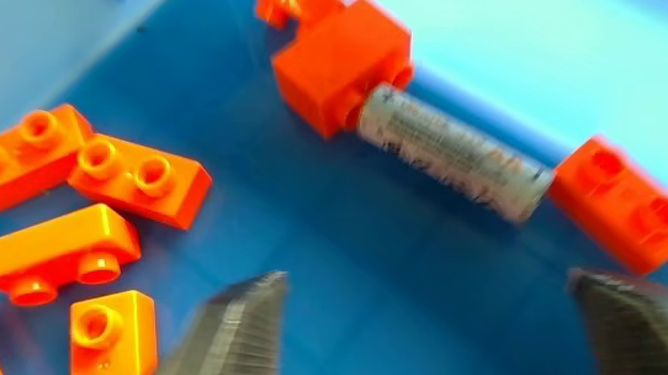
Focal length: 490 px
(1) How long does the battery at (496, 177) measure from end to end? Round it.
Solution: around 5 cm
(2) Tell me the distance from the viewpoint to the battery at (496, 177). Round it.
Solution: around 11 cm
